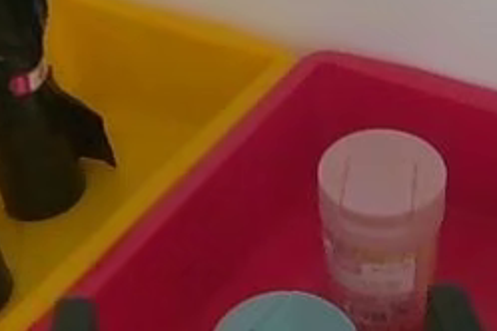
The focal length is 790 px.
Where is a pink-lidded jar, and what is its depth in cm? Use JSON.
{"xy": [380, 178], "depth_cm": 30.2}
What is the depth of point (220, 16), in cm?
44.0
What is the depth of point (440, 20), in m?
0.358
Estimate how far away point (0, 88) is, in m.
0.362
